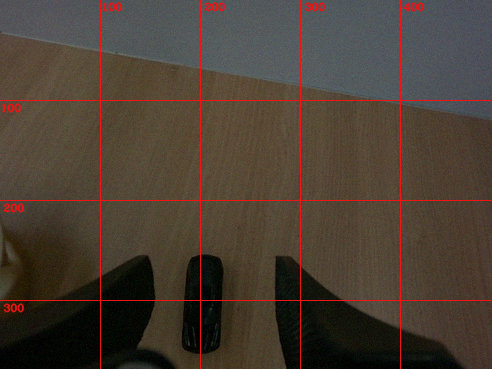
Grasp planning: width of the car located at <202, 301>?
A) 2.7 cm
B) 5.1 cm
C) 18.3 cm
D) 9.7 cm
A
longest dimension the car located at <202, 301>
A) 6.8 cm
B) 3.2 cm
A
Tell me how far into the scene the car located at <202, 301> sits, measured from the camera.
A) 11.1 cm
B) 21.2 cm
B
